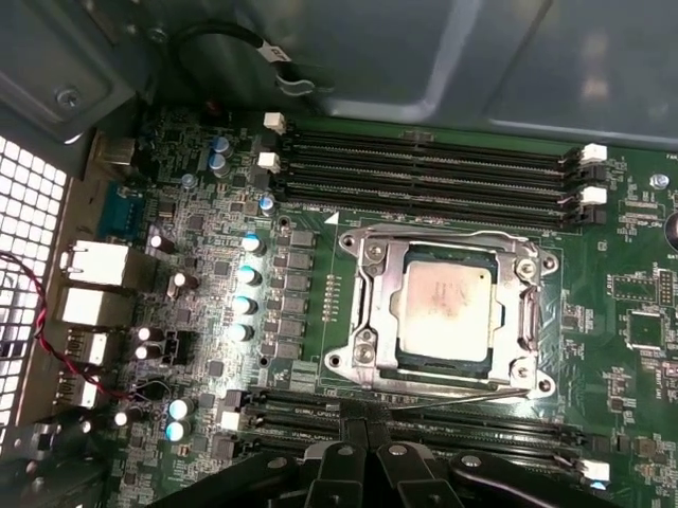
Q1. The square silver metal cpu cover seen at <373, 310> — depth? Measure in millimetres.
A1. 188 mm

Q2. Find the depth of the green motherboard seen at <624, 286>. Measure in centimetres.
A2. 19.3 cm

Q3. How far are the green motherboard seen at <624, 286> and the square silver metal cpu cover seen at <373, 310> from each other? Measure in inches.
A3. 4.7 in

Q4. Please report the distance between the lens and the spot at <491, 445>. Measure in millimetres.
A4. 179 mm

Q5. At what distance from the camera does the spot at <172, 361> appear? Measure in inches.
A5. 7.1 in

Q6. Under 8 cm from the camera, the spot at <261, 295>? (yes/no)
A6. no

